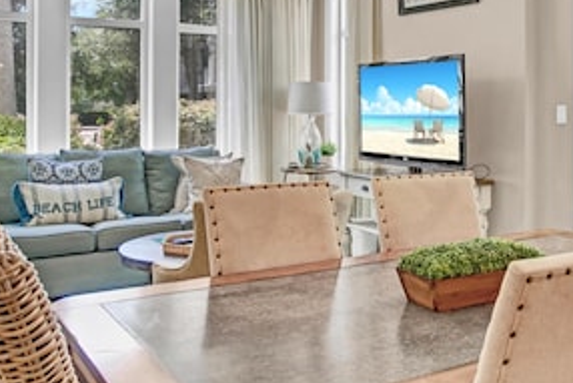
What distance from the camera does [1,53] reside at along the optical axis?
5253 mm

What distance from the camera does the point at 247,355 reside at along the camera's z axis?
1376mm

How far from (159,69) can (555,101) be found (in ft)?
10.5

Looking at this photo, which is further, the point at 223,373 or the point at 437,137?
the point at 437,137

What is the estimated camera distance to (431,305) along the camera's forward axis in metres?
1.61

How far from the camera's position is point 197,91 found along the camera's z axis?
5942 millimetres

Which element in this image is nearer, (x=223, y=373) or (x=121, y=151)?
(x=223, y=373)

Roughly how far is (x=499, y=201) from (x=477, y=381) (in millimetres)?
3303

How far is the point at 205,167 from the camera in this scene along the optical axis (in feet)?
16.3

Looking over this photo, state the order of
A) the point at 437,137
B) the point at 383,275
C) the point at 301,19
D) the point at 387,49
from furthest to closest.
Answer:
the point at 301,19, the point at 387,49, the point at 437,137, the point at 383,275

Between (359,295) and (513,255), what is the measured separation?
391 mm

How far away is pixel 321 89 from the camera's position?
17.9 feet

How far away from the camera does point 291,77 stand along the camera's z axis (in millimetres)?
6053

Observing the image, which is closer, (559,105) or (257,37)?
(559,105)

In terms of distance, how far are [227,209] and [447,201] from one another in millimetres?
792

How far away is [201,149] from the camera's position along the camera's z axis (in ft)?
17.7

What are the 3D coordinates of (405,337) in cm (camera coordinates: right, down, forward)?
(25, 30, 145)

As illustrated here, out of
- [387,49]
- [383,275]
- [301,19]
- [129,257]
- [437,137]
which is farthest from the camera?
[301,19]

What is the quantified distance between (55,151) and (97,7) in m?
1.17

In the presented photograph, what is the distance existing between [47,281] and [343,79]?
2967 millimetres

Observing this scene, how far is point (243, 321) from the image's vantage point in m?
1.58

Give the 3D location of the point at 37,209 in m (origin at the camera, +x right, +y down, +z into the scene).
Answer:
(-1.53, 0.10, 4.54)

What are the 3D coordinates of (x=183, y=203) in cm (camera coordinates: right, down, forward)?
(-72, 7, 508)
